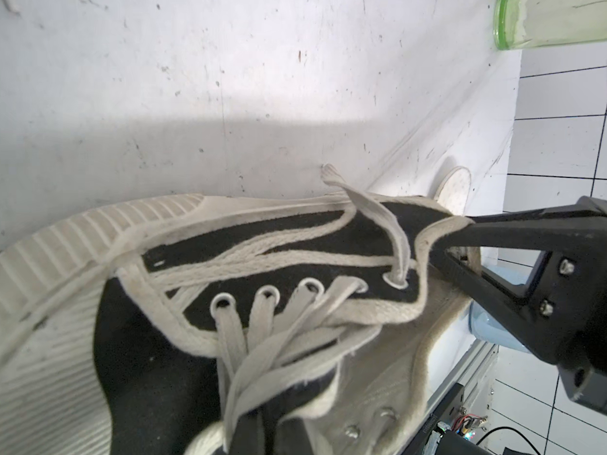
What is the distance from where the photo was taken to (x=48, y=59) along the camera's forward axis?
0.299 ft

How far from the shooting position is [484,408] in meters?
0.634

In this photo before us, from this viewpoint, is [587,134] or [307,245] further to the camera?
[587,134]

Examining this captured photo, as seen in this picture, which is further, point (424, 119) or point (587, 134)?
point (587, 134)

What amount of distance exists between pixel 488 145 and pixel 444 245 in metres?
0.307

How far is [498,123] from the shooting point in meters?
0.439

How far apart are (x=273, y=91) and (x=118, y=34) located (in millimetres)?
75

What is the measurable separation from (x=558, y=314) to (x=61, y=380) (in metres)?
0.200

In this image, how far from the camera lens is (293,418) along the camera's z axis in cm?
7.5

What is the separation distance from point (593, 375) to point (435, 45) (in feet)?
0.779

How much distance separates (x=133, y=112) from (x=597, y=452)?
820mm

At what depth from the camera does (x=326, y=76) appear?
0.188 m

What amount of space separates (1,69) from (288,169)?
0.408ft

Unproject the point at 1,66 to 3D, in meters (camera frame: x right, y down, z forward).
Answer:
(-0.088, -0.044, 0.083)

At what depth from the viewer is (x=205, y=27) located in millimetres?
128

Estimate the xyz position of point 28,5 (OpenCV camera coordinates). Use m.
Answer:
(-0.082, -0.062, 0.085)

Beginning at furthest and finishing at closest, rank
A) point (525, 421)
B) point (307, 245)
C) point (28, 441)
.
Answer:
point (525, 421) → point (307, 245) → point (28, 441)

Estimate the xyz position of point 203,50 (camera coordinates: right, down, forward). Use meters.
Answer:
(-0.042, -0.069, 0.130)

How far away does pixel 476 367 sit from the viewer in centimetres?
55.8

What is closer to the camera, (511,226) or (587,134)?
(511,226)

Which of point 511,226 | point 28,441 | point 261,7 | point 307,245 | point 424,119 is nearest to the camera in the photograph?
point 28,441

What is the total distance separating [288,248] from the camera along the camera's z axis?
0.120 metres

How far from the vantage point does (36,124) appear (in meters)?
0.091
